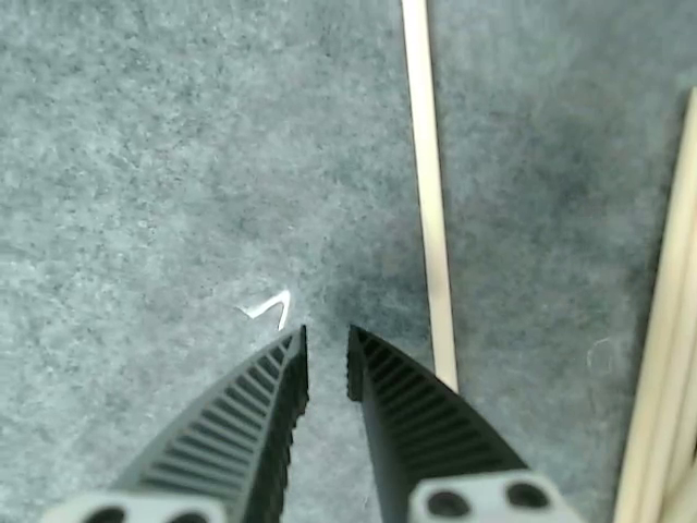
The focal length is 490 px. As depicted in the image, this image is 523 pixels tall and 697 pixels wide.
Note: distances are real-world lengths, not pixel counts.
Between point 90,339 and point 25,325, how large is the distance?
2.0 centimetres

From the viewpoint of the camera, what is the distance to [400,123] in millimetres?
129

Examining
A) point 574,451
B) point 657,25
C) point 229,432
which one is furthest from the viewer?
point 574,451

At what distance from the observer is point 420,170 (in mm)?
128

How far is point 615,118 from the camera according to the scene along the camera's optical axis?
4.99 inches

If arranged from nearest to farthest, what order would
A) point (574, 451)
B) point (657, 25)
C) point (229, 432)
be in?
point (229, 432)
point (657, 25)
point (574, 451)

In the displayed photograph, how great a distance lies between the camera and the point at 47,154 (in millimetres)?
135

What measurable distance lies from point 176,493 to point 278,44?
0.105 m

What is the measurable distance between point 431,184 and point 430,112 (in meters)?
0.018

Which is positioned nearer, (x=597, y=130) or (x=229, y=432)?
(x=229, y=432)

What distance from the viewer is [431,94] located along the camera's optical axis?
0.124 meters

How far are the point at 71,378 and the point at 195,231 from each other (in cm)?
5.9

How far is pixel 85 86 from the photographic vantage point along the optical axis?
5.15 inches

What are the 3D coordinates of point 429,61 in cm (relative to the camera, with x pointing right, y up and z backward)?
(2.1, 5.0, -12.3)

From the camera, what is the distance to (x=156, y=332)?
142 millimetres

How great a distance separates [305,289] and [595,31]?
0.326 feet

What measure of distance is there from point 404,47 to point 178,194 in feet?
0.234

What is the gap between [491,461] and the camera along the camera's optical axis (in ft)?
0.261

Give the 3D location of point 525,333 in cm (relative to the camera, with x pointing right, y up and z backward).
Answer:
(5.0, -2.0, -13.8)

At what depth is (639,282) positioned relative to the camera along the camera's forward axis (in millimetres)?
134

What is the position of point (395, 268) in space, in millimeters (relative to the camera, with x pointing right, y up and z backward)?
(14, -2, -136)

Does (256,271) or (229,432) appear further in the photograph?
(256,271)

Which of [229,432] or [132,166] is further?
[132,166]
